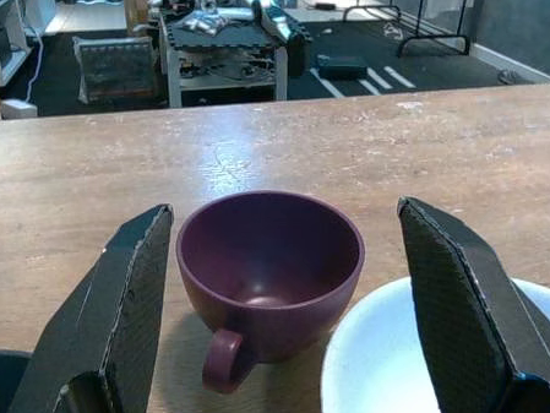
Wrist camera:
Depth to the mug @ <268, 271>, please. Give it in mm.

It's 309 mm away.

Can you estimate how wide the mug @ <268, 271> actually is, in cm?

Best guess: 9.0 cm.

